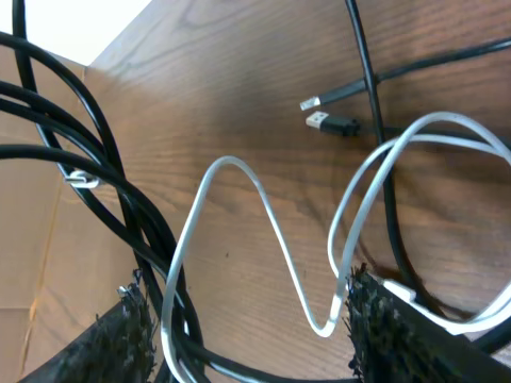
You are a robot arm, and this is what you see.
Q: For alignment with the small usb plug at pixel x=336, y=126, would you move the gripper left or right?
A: Right, judging by the image.
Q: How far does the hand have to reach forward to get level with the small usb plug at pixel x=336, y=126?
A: Looks like 14.6 cm.
